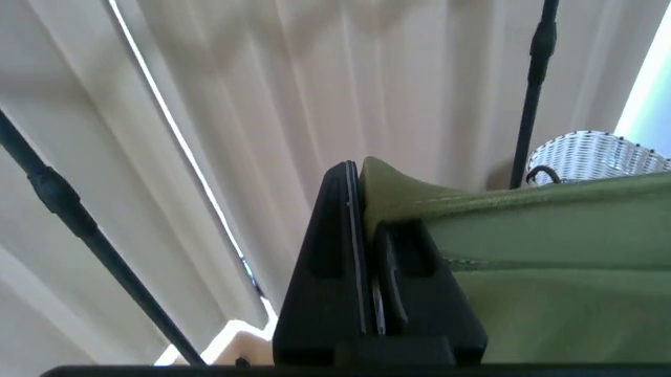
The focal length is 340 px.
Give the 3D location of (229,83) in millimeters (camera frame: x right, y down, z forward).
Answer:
(-179, -185, 596)

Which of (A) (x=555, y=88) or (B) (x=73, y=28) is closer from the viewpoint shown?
(B) (x=73, y=28)

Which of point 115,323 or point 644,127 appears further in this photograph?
point 644,127

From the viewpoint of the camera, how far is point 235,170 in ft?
2.262

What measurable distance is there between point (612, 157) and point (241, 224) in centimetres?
96.7

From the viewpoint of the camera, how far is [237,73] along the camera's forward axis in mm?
598

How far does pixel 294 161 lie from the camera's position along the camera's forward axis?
0.741 meters

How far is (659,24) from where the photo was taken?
869 mm

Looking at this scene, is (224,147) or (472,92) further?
(472,92)

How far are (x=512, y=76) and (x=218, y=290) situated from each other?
892 millimetres

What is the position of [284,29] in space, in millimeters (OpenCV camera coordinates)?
(-81, -274, 585)

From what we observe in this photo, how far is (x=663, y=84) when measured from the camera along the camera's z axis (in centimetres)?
99.0

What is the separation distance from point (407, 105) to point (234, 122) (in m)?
0.379

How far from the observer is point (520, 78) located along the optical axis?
0.822 metres

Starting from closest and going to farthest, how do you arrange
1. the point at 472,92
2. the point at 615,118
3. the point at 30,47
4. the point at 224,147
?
the point at 30,47 → the point at 224,147 → the point at 472,92 → the point at 615,118

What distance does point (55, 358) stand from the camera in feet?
2.676

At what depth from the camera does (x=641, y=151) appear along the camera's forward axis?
0.868 metres

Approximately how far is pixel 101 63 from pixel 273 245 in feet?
1.645

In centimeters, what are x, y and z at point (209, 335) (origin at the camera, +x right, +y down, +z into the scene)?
(-34.1, 41.0, 94.6)

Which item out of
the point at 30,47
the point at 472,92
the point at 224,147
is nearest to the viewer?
the point at 30,47

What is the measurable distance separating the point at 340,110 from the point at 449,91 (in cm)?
26.9

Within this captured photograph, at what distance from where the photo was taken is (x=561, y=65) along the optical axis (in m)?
0.845

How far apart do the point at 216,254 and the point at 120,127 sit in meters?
0.362
